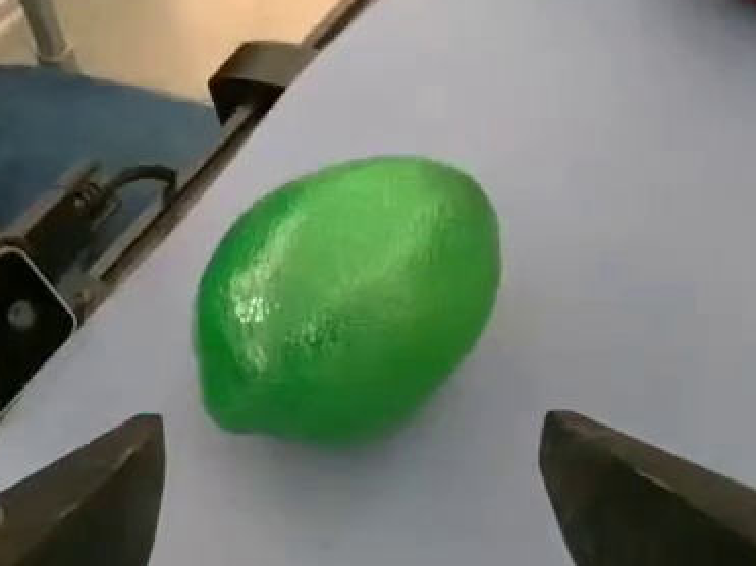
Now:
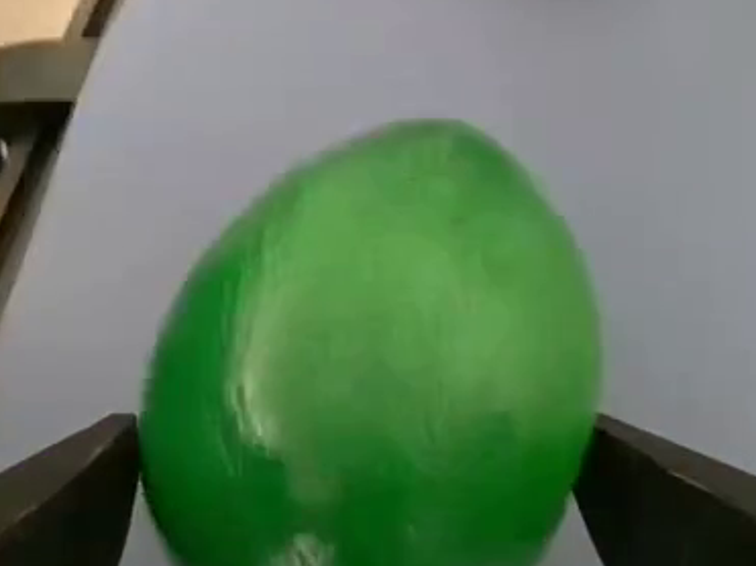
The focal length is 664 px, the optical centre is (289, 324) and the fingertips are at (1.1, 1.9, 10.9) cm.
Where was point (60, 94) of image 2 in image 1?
[280, 82]
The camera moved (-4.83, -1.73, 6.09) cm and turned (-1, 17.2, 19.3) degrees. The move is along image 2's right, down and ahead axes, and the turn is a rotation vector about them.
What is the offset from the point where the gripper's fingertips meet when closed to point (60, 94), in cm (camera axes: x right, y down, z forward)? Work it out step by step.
In image 1: (280, 82)
Lens distortion: small
With the camera's turn undone = (280, 82) rotated by (1, -17.2, -19.3) degrees = (-14, 104)
Parallax in x = -14 - 60 = -74 px
Pixels from centre = -14 - 289 = -303 px
Depth = (focal length * move right - pixels from centre * move ahead) / parallax = (664 * (-4.83) - (-303) * 6.09) / (-74) = (-3207.12 - (-1845.27)) / (-74) = -1361.85 / (-74) = 18.4 cm
Right of the camera = (x - centre x) * depth / focal length = (60 - 289) * 18.4 / 664 = -6.3 cm
Down from the camera = (y - centre y) * depth / focal length = (94 - 324) * 18.4 / 664 = -6.4 cm
From the fingertips = (right, down, depth) - fingertips = (-6.3, -6.4, 18.4) - (1.1, 1.9, 10.9) = (-7.4, -8.3, 7.5) cm
Is that point where the fingertips would close? no
